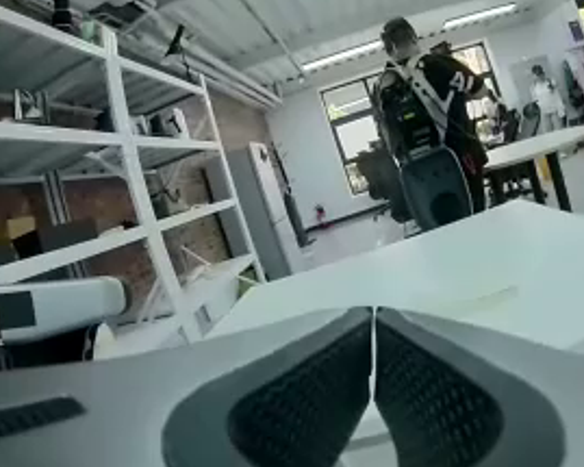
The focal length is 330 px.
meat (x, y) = Not visible.
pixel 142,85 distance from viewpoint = 1.9 m.
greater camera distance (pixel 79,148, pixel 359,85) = Pixel 359,85.
